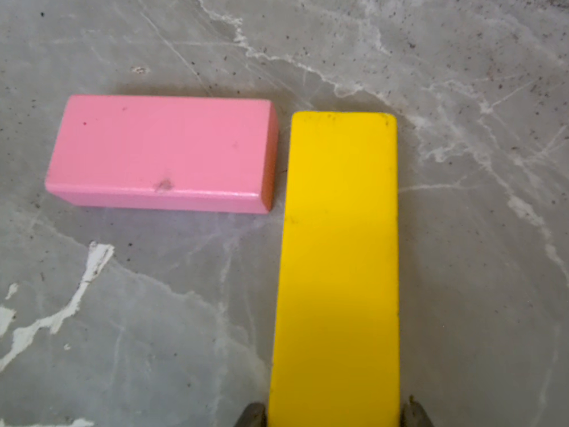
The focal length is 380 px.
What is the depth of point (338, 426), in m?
0.086
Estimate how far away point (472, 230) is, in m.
0.112
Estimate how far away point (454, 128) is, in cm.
12.2
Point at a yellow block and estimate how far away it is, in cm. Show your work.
Pixel: (333, 407)
Endpoints: (277, 310), (397, 317)
Span in pixels = sqrt((397 - 277)^2 + (317 - 310)^2) = 120 px
Real span ≈ 2.9 cm
Distance from the camera = focal length * real span / span in pixels = 380 * 2.9 / 120 = 9.2 cm
